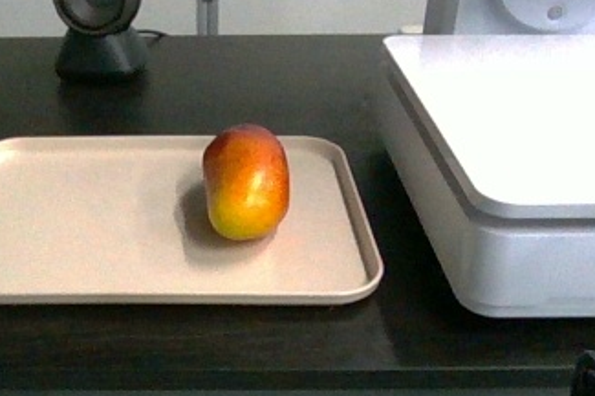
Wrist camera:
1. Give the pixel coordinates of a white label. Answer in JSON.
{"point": null}
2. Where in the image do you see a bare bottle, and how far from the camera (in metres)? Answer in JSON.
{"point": null, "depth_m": null}
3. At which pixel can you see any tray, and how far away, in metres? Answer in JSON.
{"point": [61, 233], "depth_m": 0.521}
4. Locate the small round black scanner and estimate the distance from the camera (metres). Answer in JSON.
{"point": [97, 13], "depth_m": 0.752}
